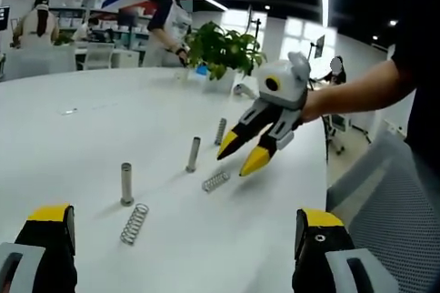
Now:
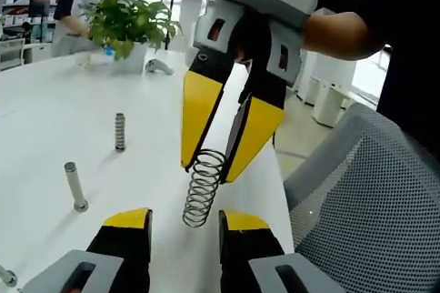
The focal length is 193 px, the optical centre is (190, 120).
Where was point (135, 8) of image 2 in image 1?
[228, 37]
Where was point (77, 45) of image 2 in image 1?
[167, 59]
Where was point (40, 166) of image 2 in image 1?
[158, 142]
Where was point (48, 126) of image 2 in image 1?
[160, 119]
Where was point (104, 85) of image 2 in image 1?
[200, 98]
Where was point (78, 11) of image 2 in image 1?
[172, 28]
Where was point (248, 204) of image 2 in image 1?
[298, 192]
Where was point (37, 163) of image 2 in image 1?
[155, 140]
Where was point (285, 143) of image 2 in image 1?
hidden
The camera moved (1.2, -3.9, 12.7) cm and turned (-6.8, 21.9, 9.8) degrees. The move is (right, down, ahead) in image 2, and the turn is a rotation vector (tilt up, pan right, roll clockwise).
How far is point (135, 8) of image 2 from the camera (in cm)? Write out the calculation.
Same point in image 1: (228, 37)
Lens distortion: too large to triangulate
Depth by eye ≈ 63.5 cm
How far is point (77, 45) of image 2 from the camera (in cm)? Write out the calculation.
Same point in image 1: (167, 59)
Lens distortion: too large to triangulate
Depth by eye ≈ 111.4 cm
